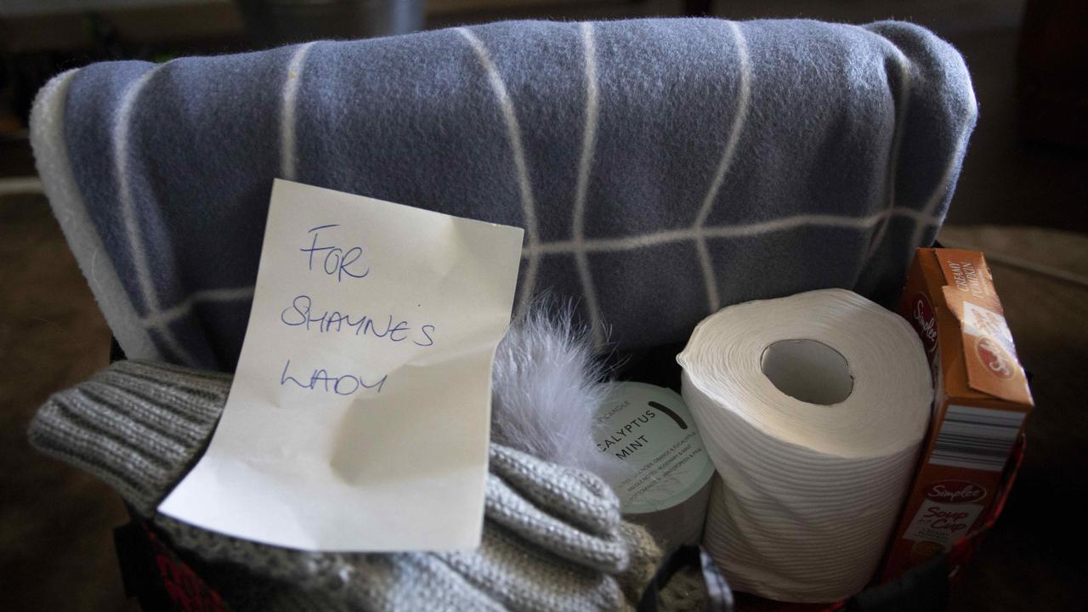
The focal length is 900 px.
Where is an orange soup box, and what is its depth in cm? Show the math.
Position in the image: (960, 402)
Edge pixels: (947, 549), (970, 252)
Span in the image = sqrt((970 - 947)^2 + (549 - 252)^2) = 298 px
Physical span: about 12.5 cm
Distance from the camera = focal length * physical span / span in the image = 900 * 12.5 / 298 = 37.8 cm
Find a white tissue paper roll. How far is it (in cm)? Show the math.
Position in the image: (805, 438)
Edge pixels: (796, 601), (814, 291)
Span in the image = sqrt((814 - 796)^2 + (601 - 291)^2) = 311 px
Physical span: about 13.6 cm
Distance from the camera = focal length * physical span / span in the image = 900 * 13.6 / 311 = 39.4 cm
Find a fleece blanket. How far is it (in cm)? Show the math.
Position in the image: (528, 150)
Edge pixels: (45, 183), (966, 144)
Span in the image = sqrt((966 - 45)^2 + (183 - 144)^2) = 922 px
Physical span: about 40.2 cm
Distance from the camera = focal length * physical span / span in the image = 900 * 40.2 / 922 = 39.2 cm
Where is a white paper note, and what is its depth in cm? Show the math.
Position in the image: (361, 380)
Edge pixels: (299, 546), (423, 210)
Span in the image = sqrt((423 - 299)^2 + (546 - 210)^2) = 358 px
Physical span: about 14.8 cm
Distance from the camera = focal length * physical span / span in the image = 900 * 14.8 / 358 = 37.2 cm
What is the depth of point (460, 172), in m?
0.384
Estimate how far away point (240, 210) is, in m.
0.379
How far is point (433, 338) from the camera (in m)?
0.380
